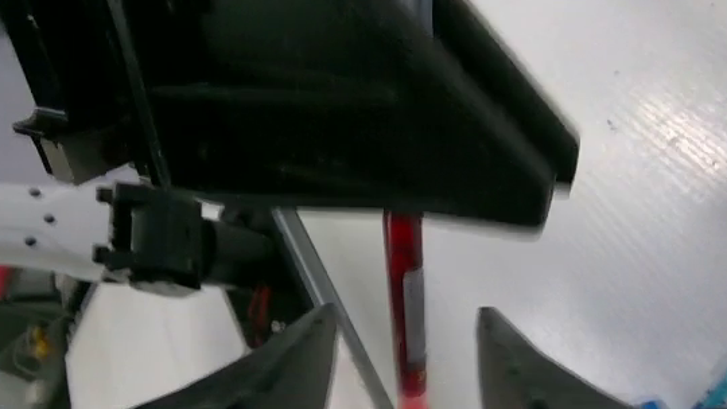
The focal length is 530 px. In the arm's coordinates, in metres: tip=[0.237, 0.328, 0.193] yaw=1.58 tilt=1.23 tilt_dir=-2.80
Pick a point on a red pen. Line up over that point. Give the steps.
Red pen: pixel (407, 303)
Going straight down, the gripper lands at: (641, 343)
Error right in the picture ≈ 0.010 m (measured in the arm's xy plane; from this camera angle, the point appears left of the landing spot)
Error up in the picture ≈ 0.002 m
Picture right, in the arm's axes = (cos(yaw), sin(yaw)) = (cos(1.58), sin(1.58)) = (-0.009, 1.000)
Picture up, in the arm's axes = (-sin(yaw), cos(yaw)) = (-1.000, -0.009)
Move = error right × picture right + error up × picture up = 0.010 × (-0.009, 1.000) + 0.002 × (-1.000, -0.009) = (-0.002, 0.010) m
New position = tip + move = (0.237, 0.328) + (-0.002, 0.010) = (0.235, 0.338) m
Length of the move = √((-0.002)² + 0.010²) = 0.010 m
Lined up before the move (within 0.02 m)? 0.010 < 0.02, so yes
